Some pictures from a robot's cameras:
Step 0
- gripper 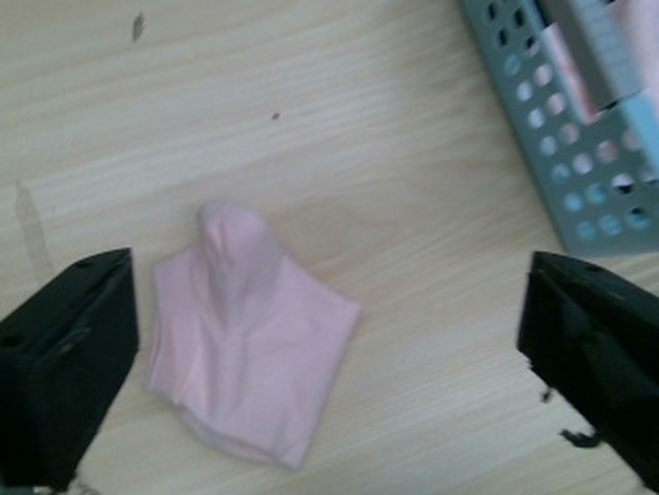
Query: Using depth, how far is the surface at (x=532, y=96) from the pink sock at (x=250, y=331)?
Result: 7.1in
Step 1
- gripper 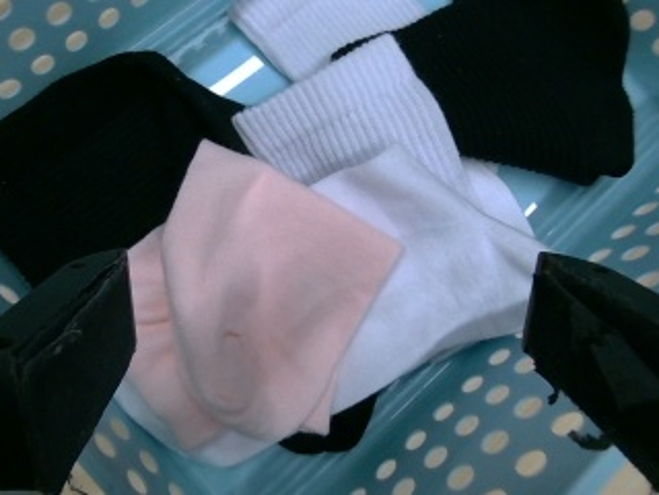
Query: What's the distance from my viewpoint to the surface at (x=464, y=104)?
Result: 7.0in
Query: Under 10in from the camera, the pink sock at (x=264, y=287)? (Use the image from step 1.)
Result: yes
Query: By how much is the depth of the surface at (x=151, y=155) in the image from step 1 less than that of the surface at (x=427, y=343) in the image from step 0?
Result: 2.3in
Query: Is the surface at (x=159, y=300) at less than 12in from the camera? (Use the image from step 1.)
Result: yes
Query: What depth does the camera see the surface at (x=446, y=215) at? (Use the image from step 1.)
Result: 6.5in
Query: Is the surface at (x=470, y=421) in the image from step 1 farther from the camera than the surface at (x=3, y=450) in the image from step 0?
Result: yes
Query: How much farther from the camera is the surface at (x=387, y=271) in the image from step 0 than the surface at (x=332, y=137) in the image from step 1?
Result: 2.5in
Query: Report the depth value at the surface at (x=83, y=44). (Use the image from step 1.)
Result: 6.3in
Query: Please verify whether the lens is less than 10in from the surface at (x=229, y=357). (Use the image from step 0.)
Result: yes
